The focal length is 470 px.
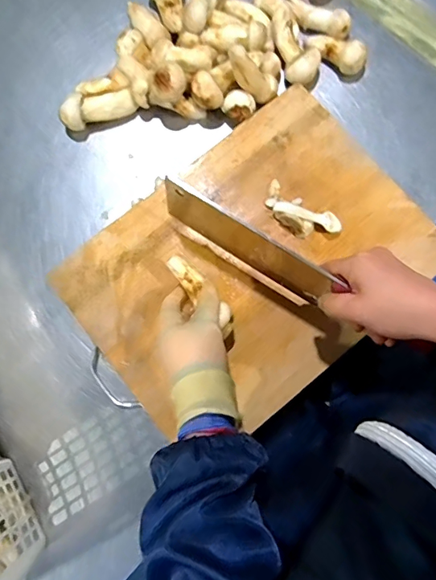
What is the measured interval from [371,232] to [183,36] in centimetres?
32.2

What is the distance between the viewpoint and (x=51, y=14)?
618 millimetres

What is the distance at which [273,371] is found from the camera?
19.85 inches

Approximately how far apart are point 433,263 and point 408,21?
317 mm

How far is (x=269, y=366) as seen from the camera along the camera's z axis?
0.505 metres

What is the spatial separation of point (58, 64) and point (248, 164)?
289 mm

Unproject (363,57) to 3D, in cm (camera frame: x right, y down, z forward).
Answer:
(17.3, -27.8, 53.7)

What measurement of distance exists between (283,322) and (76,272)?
0.237 meters

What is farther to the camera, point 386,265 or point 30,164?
point 30,164

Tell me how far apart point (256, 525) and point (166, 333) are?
17.4cm

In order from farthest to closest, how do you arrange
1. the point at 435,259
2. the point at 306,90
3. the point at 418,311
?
the point at 306,90 > the point at 435,259 > the point at 418,311

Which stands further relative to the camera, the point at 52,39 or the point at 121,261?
the point at 52,39

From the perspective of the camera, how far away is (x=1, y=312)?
1.794ft

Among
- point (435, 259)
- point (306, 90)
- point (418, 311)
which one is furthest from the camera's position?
point (306, 90)

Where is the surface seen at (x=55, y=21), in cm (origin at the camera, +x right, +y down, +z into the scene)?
(-21.7, -36.2, 61.4)

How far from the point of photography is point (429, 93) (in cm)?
55.4

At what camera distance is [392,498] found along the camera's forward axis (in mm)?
219

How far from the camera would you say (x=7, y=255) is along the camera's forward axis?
55.6 centimetres

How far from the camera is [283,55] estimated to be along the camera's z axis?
21.85 inches

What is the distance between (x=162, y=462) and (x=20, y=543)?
0.217m

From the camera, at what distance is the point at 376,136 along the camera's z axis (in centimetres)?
55.3

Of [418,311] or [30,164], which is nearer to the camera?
[418,311]

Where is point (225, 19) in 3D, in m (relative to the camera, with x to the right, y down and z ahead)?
(0.009, -0.325, 0.543)
